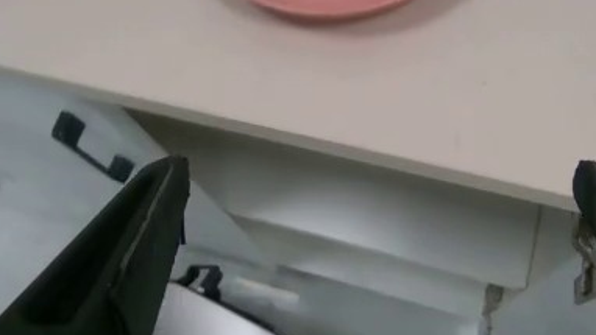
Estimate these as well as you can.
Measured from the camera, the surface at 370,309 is 94 cm away.
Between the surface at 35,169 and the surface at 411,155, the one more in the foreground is the surface at 411,155.
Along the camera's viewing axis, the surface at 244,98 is 29 cm out.
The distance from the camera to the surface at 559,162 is 25 cm.
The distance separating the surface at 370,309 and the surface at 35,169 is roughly 60 cm.
